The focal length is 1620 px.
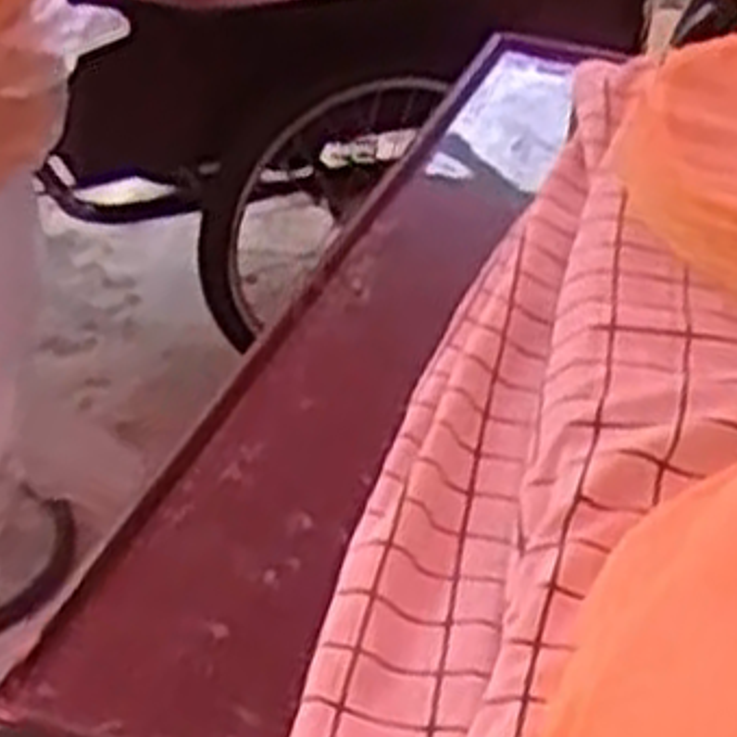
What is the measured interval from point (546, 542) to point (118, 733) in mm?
212

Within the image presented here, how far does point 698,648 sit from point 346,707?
15.5cm

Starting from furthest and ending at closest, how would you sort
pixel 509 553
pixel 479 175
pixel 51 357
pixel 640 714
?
pixel 51 357 → pixel 479 175 → pixel 509 553 → pixel 640 714

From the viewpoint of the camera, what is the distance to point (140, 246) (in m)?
2.486

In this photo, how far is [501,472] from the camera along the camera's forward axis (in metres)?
0.855

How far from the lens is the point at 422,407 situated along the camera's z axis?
883mm

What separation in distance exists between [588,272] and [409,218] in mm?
171

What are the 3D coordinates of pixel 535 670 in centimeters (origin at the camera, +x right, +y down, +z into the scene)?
(7.0, 12.7, 67.4)

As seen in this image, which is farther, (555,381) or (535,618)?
(555,381)

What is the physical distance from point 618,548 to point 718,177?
315 millimetres

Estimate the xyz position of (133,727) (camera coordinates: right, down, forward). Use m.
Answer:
(-0.100, 0.154, 0.686)

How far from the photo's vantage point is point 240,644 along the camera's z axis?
741 mm

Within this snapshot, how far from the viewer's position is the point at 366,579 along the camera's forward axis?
2.500ft

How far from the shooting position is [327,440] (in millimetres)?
868

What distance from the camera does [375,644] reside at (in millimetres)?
734

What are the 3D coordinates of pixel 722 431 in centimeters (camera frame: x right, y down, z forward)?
(17.5, 3.1, 80.0)

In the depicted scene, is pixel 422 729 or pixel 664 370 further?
pixel 664 370

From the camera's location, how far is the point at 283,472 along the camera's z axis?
0.841m

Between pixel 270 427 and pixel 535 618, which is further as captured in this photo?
pixel 270 427

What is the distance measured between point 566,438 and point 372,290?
23.2cm

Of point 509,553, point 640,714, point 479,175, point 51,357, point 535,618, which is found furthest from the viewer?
point 51,357

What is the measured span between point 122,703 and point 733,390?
347mm

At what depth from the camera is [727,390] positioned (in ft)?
2.708
